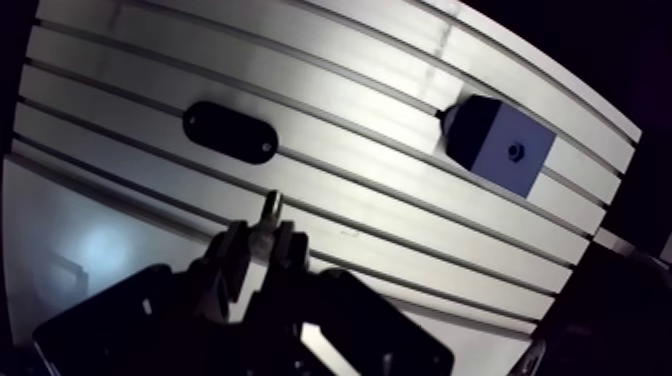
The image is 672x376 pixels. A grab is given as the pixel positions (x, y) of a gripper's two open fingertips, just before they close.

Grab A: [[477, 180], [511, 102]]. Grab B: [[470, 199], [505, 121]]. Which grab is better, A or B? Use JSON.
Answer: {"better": "A", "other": "finger_hits_object"}

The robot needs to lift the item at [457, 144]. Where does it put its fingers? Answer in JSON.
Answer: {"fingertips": [[475, 179], [512, 101]]}

